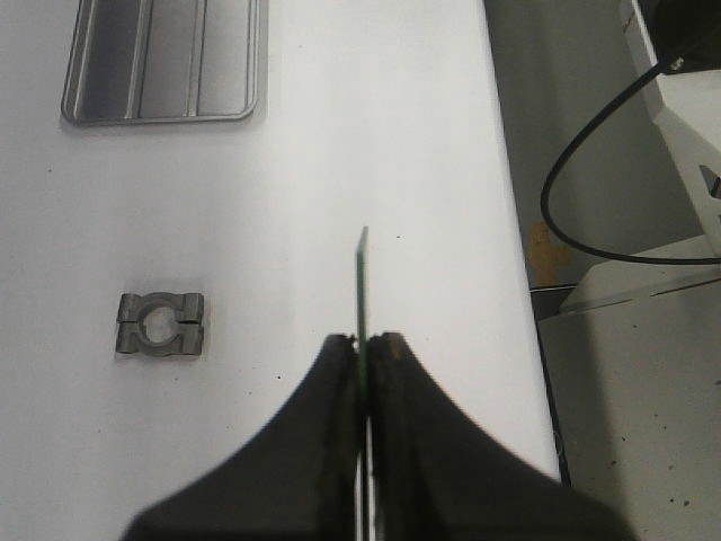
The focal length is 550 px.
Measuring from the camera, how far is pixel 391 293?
367 millimetres

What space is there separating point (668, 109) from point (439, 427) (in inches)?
15.17

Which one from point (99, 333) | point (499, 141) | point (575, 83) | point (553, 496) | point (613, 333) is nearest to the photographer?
point (553, 496)

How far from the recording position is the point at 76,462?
336 mm

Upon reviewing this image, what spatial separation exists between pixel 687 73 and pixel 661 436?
43.4 centimetres

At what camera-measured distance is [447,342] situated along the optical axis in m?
0.355

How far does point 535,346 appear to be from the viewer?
1.163ft

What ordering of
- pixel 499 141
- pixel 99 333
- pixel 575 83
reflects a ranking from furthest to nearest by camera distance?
pixel 575 83, pixel 499 141, pixel 99 333

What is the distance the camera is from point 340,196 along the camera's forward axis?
0.392 m

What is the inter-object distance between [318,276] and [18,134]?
25.1 centimetres

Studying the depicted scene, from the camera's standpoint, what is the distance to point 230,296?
1.210 feet

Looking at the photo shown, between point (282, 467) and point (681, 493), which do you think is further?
point (681, 493)

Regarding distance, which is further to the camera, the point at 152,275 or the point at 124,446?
the point at 152,275

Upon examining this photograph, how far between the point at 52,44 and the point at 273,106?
187 millimetres

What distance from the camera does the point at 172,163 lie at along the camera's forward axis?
0.403 meters

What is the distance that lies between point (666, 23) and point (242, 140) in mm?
328

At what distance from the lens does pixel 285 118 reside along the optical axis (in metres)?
0.415

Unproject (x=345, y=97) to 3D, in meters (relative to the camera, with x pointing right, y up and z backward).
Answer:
(-0.012, 0.112, -0.420)

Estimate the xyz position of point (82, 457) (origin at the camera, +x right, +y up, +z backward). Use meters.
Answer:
(-0.168, -0.128, -0.337)

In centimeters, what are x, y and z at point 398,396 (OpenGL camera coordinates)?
(0.6, -2.5, -9.2)

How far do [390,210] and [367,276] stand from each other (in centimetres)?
5.1

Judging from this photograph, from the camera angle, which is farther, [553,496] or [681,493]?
[681,493]

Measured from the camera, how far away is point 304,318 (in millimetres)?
363
